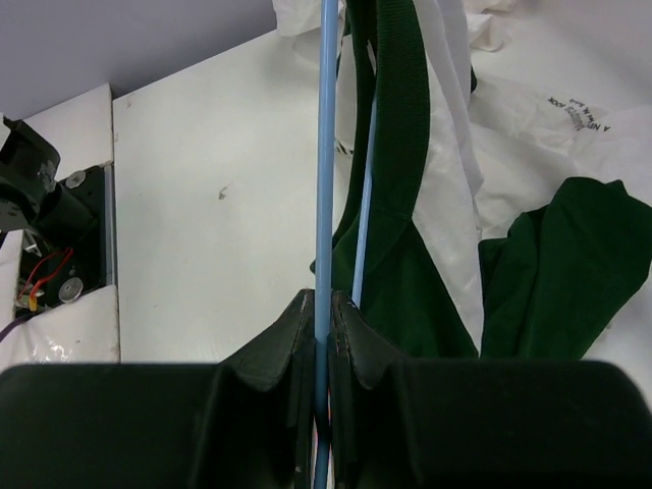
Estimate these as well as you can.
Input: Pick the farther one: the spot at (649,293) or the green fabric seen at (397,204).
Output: The spot at (649,293).
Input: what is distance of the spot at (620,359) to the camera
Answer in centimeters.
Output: About 30 cm.
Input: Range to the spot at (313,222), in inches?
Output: About 17 in.
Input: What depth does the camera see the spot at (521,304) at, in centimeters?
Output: About 28 cm.
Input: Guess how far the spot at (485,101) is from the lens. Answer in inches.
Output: About 17 in.
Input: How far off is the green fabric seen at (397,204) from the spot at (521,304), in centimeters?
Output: About 15 cm.
